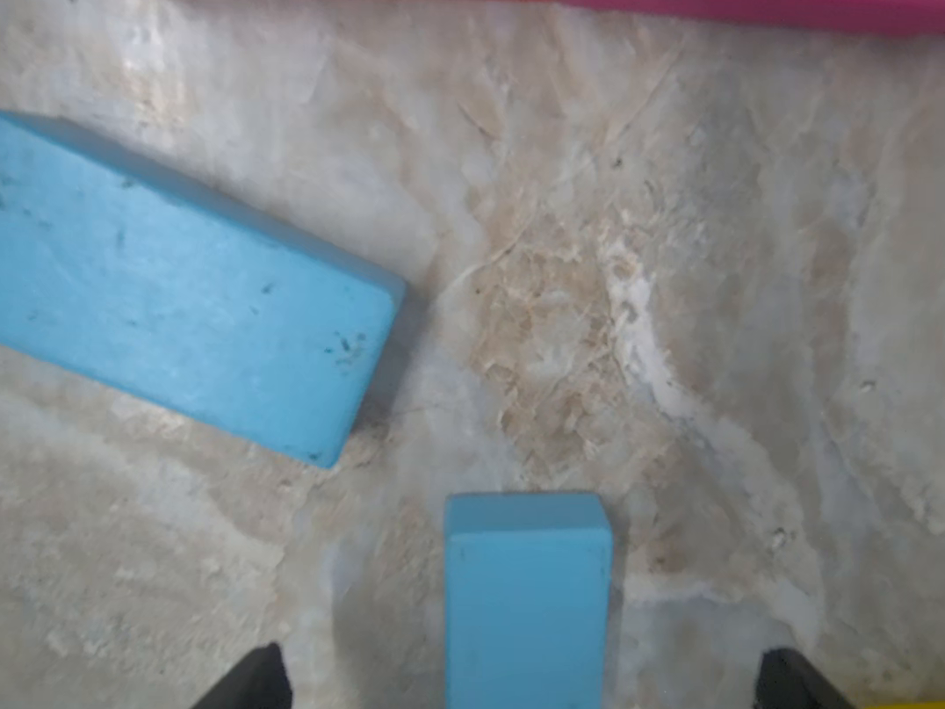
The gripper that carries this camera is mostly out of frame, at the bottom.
Q1. Given the gripper's current pointing direction, how far ahead of the fingertips is the small blue block located at (525,659)? A rough figure will do. Tell me briefly.
A1. Approximately 1 cm.

Q2. the tilted blue block located at (164,284) relative to the jaws, all three axes please
A rough figure will do. Use a full sentence.
A2. Move the gripper 5 cm left, 6 cm up and 2 cm forward.

